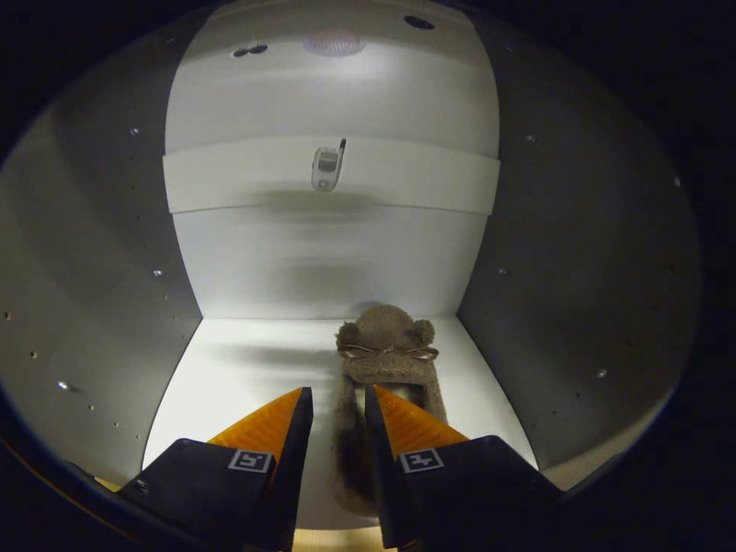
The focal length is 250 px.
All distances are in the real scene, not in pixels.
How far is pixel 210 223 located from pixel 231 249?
3.9cm

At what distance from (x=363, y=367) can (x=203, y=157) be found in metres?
0.25

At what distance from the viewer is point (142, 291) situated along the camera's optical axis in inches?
5.94

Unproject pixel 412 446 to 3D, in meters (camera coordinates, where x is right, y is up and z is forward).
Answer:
(0.020, -0.076, 0.076)

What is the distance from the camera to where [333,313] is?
29.4 cm

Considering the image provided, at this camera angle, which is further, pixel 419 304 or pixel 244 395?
pixel 419 304

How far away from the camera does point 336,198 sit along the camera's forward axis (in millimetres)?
219

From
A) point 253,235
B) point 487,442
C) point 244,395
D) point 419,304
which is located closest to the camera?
point 487,442

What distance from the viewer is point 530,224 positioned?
0.607ft

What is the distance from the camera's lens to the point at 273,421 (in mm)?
93

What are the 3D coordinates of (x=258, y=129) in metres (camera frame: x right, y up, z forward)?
(-0.091, 0.151, 0.169)

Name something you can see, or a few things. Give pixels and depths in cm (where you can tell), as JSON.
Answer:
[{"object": "cabinet floor", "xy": [244, 382], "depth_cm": 19.2}, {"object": "slipper", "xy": [382, 345]}]

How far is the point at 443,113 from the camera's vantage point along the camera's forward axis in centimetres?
18.4

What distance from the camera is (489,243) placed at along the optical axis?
9.92 inches

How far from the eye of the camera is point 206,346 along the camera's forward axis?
0.22m

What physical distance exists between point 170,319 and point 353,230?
0.707 feet

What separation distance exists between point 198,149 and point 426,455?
289 millimetres

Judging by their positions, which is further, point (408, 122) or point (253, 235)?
point (253, 235)
